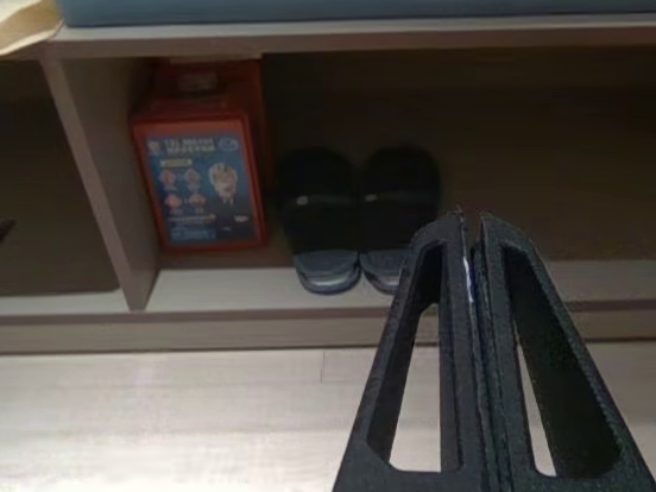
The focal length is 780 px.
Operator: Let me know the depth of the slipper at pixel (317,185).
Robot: Around 1.044 m.
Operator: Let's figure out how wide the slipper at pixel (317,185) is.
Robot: About 0.103 m.
